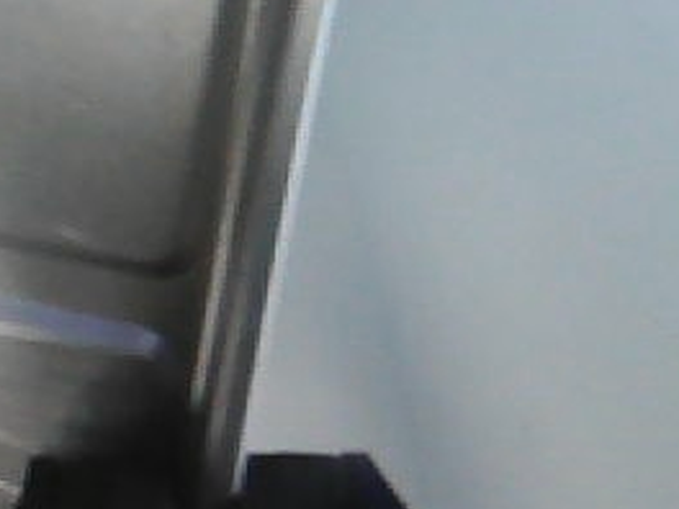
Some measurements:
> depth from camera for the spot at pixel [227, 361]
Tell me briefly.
0.113 metres or so.
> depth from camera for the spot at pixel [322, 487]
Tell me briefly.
0.100 metres or so.
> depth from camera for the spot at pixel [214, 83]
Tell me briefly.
0.110 metres or so.
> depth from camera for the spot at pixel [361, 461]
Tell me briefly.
0.106 metres or so.
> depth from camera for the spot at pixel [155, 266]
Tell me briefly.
0.117 metres or so.
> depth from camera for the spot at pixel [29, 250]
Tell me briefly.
0.113 metres or so.
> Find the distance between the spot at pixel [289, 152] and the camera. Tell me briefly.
About 0.109 metres from the camera.
